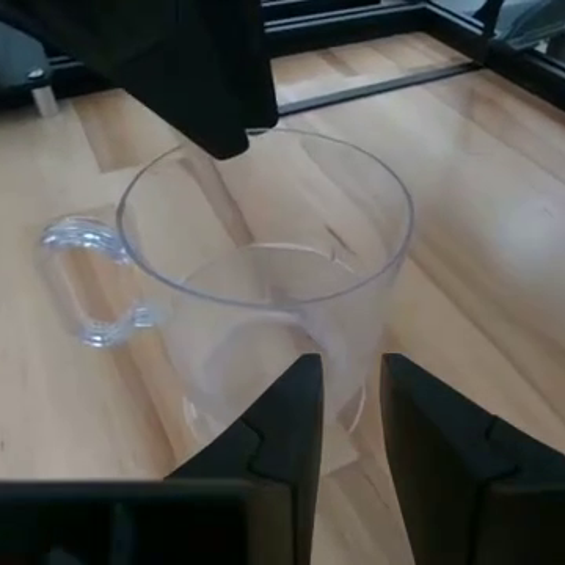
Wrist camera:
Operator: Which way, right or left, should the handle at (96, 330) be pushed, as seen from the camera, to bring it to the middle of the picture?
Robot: Right.
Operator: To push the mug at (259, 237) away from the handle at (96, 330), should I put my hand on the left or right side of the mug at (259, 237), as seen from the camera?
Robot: Left.
